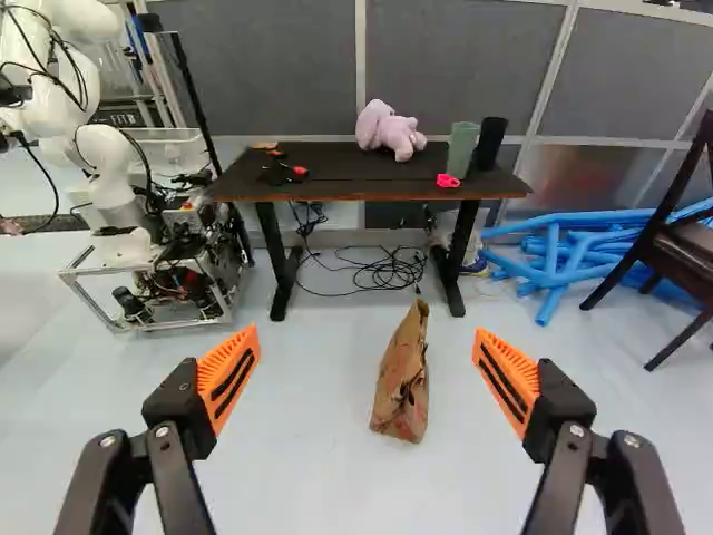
Say which is more distant from the camera: the brown bag @ 402,379 or the dark table @ 334,167. Tell me briefly. Answer: the dark table
Depth to the black cylinder @ 488,143, please. In centimetres, please. Answer in a sentence. Answer: The camera is 97.5 cm from the black cylinder @ 488,143.
Order the pale purple plush toy @ 390,130 and the green cup @ 462,148 by distance to the camera: which is closest? Answer in a sentence. Answer: It looks like the green cup is nearer.
Give me the depth of the spot at pixel 124,382. In centimetres, please. Tell me briefly. Answer: Close to 105.4 cm.
